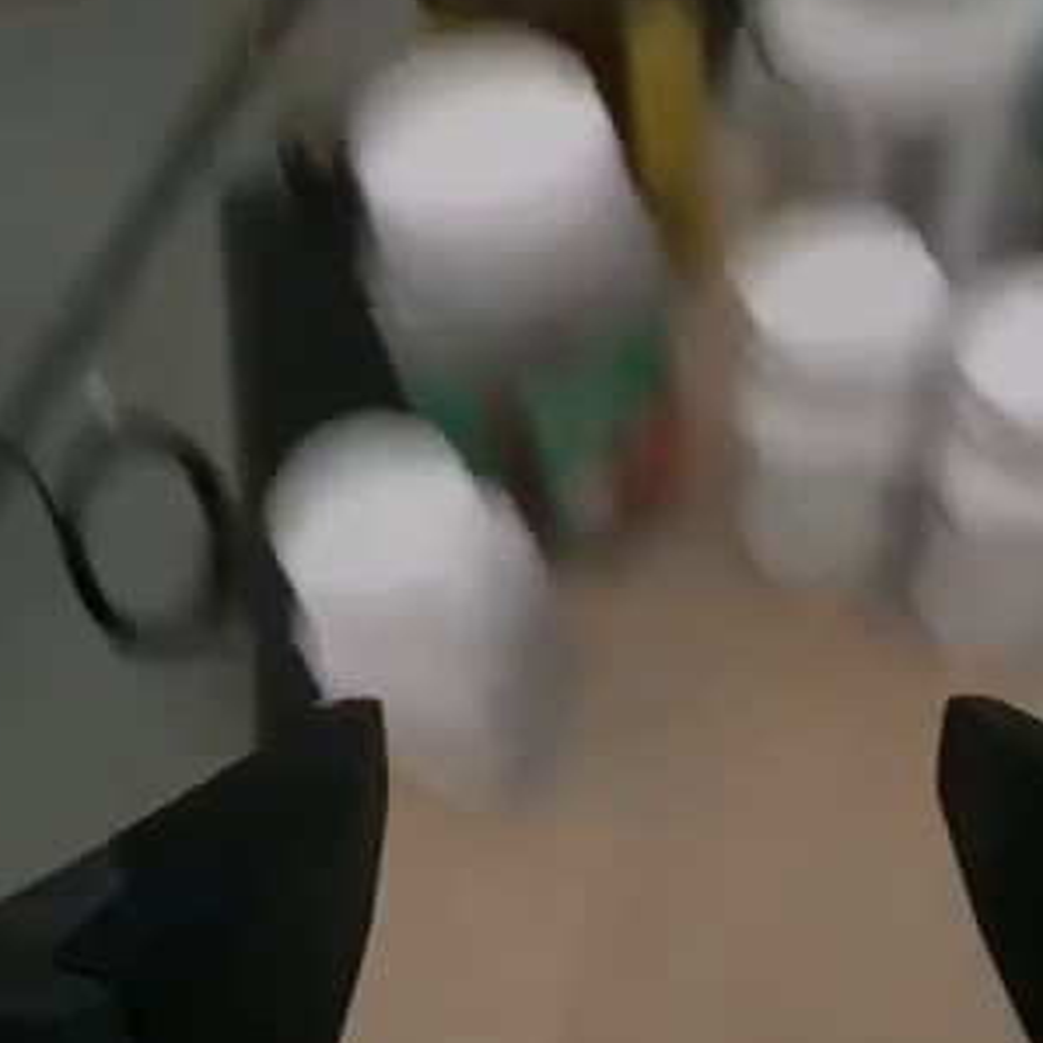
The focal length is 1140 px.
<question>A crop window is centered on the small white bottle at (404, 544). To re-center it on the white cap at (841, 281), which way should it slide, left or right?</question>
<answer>Right.</answer>
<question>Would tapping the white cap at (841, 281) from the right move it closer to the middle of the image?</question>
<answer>Yes.</answer>
